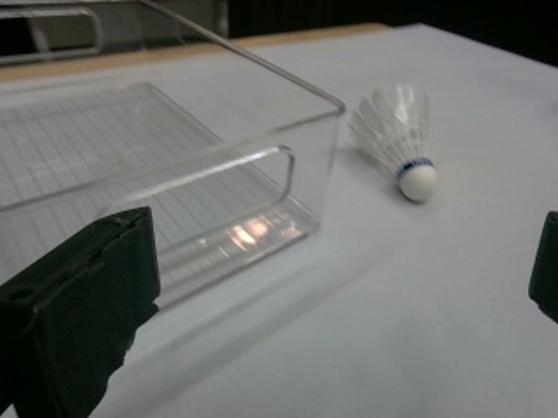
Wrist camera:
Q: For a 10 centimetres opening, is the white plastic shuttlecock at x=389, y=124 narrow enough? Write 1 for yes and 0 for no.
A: 1
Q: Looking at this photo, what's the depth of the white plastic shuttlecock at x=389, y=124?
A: The depth is 26.9 centimetres.
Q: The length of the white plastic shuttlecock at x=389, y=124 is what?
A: Around 7.2 centimetres long.
